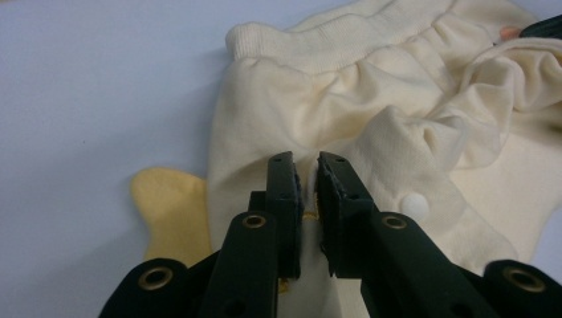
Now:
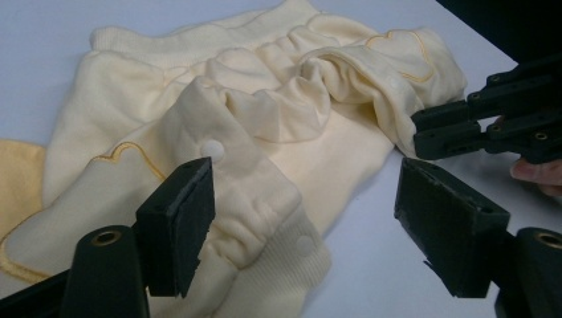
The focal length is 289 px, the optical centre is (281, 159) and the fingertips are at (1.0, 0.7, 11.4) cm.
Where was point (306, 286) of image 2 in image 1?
out of view
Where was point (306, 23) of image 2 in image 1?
[449, 6]
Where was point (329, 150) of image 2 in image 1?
[510, 178]
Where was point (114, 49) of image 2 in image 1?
[262, 54]
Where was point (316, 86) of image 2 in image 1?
[504, 95]
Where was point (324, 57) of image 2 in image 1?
[510, 56]
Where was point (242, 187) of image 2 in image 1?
[444, 245]
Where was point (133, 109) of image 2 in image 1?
[289, 129]
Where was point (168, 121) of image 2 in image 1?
[353, 164]
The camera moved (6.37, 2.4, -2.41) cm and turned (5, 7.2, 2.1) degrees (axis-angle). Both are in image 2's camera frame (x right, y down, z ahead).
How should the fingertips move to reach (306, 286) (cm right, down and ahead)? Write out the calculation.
Same point in image 1: out of view, so can't triangulate
Depth ≈ 12.9 cm
Right of the camera = (x - centre x) · depth / focal length = (306 - 281) · 12.9 / 289 = 1.1 cm
Down from the camera = (y - centre y) · depth / focal length = (286 - 159) · 12.9 / 289 = 5.7 cm
Offset = (right, down, depth) - fingertips = (1.1, 5.7, 12.9) - (1.0, 0.7, 11.4) = (0.1, 5.0, 1.5) cm
Between the fingers? no
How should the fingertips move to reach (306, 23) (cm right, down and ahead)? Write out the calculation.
Same point in image 1: (449, 6)
Lens distortion: small
With the camera's turn undone = (449, 6) rotated by (-5, -7.2, -2.1) degrees = (393, 40)
Parallax in x = 393 - 306 = 87 px
Pixels from centre = 393 - 281 = 112 px
Depth = (focal length · move right - pixels from centre · move ahead) / parallax = (289 · 6.37 - 112 · (-2.41)) / 87 = (1840.93 - (-269.92)) / 87 = 2110.85 / 87 = 24.3 cm
Right of the camera = (x - centre x) · depth / focal length = (306 - 281) · 24.3 / 289 = 2.1 cm
Down from the camera = (y - centre y) · depth / focal length = (23 - 159) · 24.3 / 289 = -11.4 cm
Offset = (right, down, depth) - fingertips = (2.1, -11.4, 24.3) - (1.0, 0.7, 11.4) = (1.1, -12.1, 12.9) cm
Between the fingers? no
